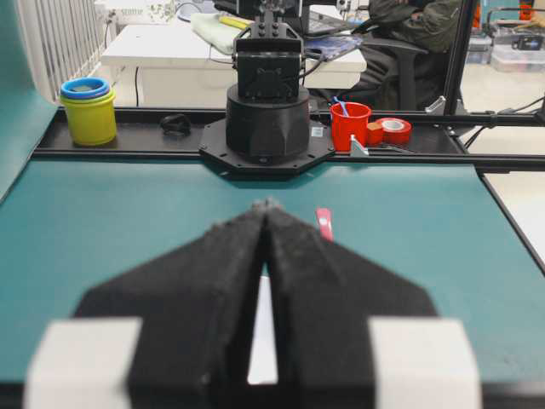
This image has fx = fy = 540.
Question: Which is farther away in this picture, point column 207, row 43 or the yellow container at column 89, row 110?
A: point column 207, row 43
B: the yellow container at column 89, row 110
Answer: A

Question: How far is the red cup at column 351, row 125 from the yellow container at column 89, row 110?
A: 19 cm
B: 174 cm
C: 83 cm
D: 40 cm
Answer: D

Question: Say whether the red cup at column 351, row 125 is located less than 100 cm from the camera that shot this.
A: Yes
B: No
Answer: A

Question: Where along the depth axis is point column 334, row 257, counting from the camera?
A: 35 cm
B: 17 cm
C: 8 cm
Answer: C

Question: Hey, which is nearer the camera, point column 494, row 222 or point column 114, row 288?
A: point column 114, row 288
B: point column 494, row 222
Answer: A

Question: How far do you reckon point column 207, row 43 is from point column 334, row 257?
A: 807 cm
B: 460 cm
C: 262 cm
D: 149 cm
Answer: D

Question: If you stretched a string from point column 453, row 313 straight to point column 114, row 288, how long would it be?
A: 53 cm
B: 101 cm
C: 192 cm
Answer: A

